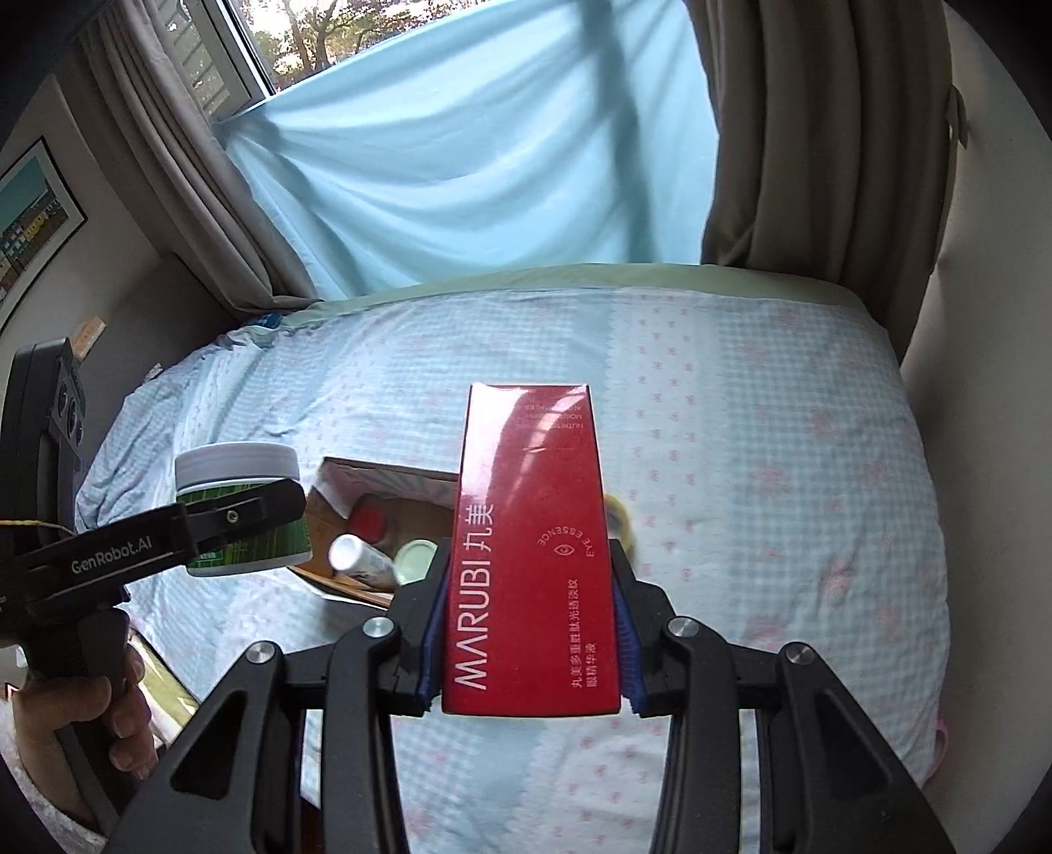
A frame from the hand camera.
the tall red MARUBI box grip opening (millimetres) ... 39
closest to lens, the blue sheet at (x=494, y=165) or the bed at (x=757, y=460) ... bed
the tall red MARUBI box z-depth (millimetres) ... 97
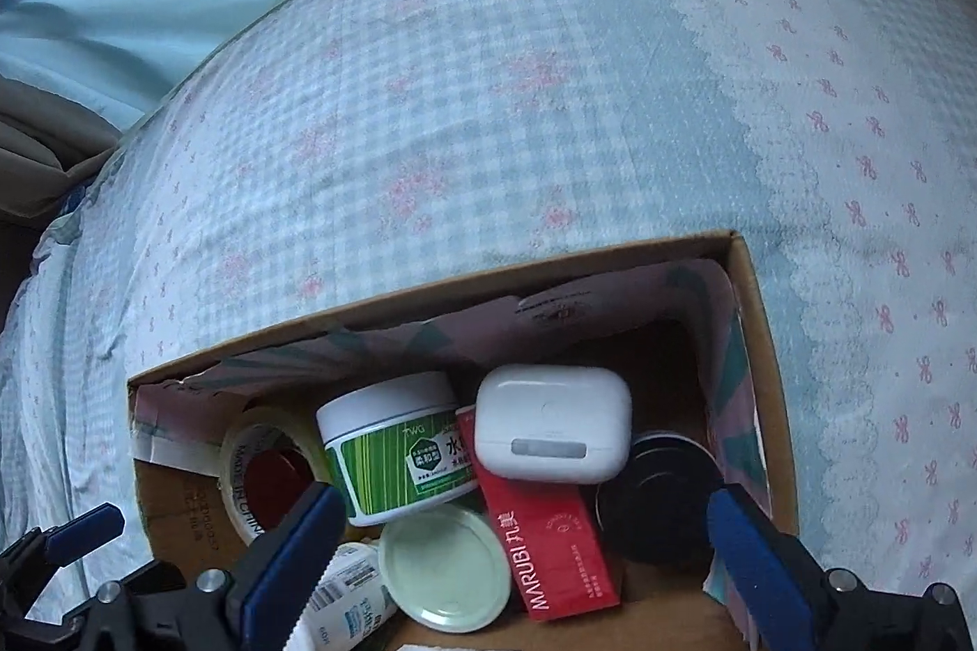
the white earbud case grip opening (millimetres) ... 57
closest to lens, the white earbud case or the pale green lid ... white earbud case
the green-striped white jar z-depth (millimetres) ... 171
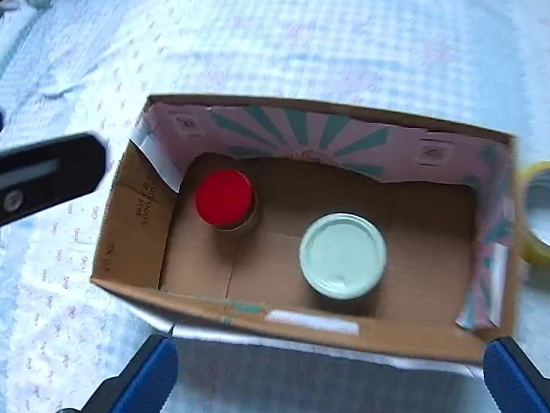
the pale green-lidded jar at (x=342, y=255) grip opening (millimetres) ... 71
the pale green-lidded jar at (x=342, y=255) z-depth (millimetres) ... 293
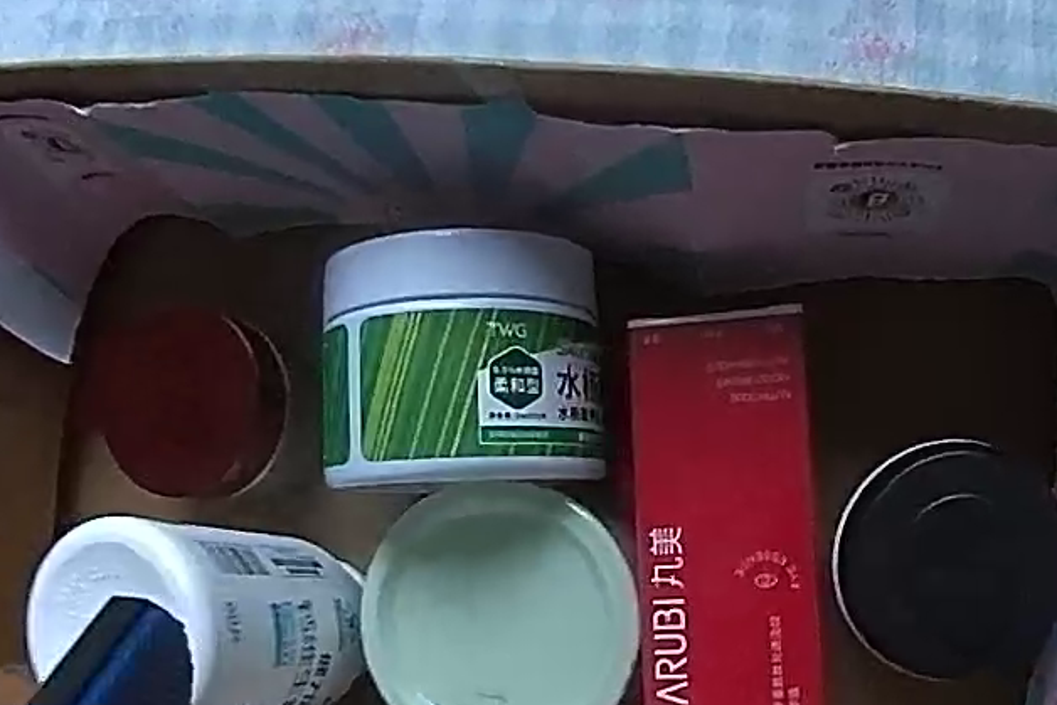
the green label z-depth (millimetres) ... 225
